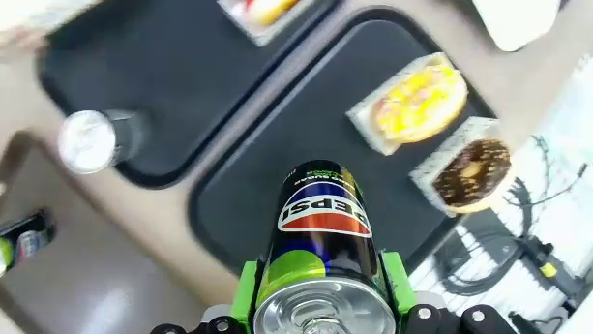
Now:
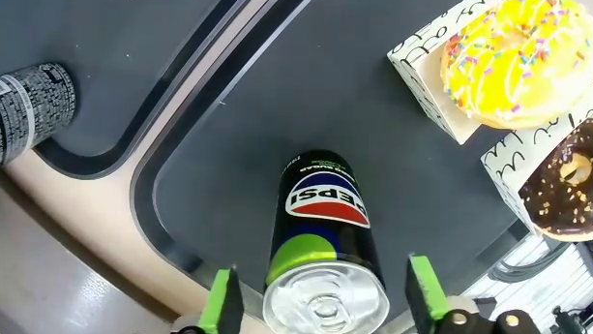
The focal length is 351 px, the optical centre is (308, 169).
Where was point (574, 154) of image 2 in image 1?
[468, 162]
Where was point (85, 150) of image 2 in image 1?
[155, 170]
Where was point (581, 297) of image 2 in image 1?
[542, 310]
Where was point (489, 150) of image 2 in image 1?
[414, 168]
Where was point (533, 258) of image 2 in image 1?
[485, 273]
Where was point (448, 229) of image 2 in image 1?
[396, 225]
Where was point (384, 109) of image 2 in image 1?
[346, 145]
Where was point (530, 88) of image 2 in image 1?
[419, 117]
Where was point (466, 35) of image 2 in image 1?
[388, 96]
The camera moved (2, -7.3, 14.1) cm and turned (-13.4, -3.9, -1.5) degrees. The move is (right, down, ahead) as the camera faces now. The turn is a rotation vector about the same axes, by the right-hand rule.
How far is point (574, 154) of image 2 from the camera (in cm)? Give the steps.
Same point in image 1: (468, 162)
Lens distortion: too large to triangulate
Estimated depth ≈ 18.4 cm
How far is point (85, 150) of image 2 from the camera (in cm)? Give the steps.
Same point in image 1: (155, 170)
Lens distortion: too large to triangulate
Estimated depth ≈ 22.3 cm
